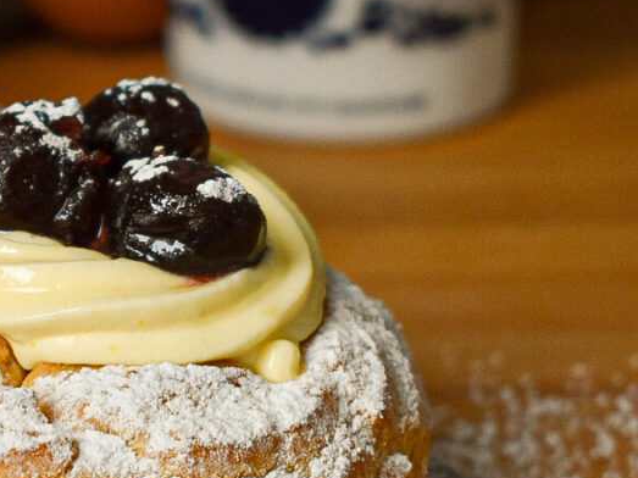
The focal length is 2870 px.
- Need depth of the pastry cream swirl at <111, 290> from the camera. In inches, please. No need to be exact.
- Around 14 inches.
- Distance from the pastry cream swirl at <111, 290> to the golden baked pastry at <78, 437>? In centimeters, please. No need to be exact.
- Around 2 centimeters.
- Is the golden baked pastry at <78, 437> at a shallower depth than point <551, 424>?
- Yes.
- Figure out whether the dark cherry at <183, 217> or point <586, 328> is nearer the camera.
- The dark cherry at <183, 217>.
